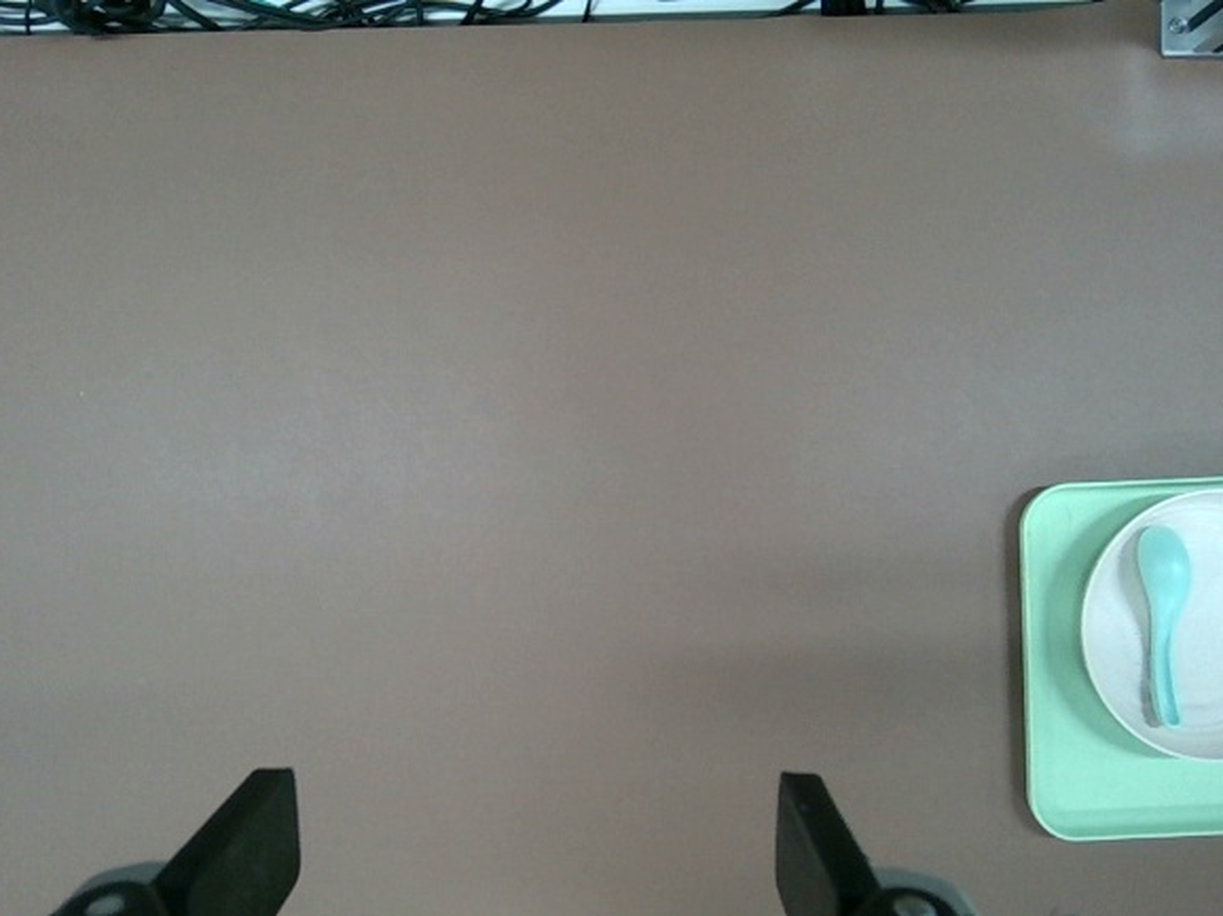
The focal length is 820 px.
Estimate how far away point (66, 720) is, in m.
0.61
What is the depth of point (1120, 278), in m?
0.61
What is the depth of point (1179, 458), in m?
0.61
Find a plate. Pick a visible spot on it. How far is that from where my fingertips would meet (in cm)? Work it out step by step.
Where the fingertips would meet: at (537, 826), depth ≈ 16.4 cm
Plate: at (1217, 675), depth ≈ 60.3 cm
Forward = object depth - fingertip depth = 60.3 - 16.4 = 43.9 cm
Right of the fingertips ≈ 47.8 cm
Down from the fingertips ≈ 5.6 cm
Straight-line distance = √(forward² + right² + down²) = √(43.9² + 47.8² + 5.6²) = 65.1 cm
